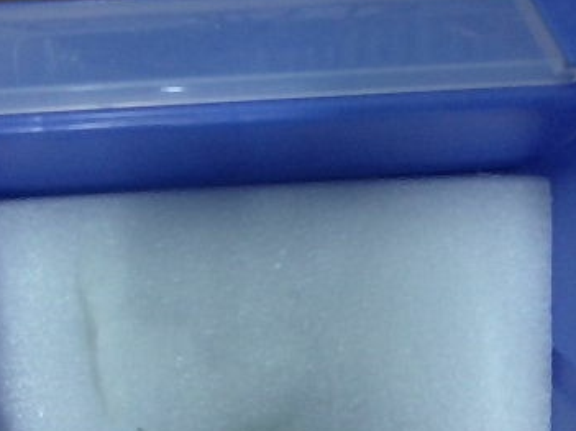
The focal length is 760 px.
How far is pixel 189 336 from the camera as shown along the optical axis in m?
0.215

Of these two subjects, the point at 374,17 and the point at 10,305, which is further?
the point at 10,305

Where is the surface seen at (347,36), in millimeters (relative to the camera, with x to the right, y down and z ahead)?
(14, -42, 182)

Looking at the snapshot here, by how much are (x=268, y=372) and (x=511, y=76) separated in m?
0.104

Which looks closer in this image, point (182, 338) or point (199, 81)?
point (199, 81)

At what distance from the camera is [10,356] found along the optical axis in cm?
21.3

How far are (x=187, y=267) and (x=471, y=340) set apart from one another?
8.4cm

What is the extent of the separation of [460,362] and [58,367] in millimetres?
115

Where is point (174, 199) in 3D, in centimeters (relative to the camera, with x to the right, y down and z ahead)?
(-3.1, -0.4, 21.1)

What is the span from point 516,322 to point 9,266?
144 mm

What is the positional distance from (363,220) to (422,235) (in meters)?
0.017

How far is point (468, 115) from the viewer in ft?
0.595

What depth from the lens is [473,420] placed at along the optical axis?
222 millimetres

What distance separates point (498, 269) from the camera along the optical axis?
0.711ft

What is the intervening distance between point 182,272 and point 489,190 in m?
0.089

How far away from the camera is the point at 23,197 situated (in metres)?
0.211

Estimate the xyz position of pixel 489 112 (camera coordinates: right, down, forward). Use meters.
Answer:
(0.047, -0.024, 0.180)

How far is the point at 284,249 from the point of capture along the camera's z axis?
214mm

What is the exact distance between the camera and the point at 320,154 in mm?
197

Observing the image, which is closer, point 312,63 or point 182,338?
point 312,63

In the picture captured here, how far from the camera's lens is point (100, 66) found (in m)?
0.175
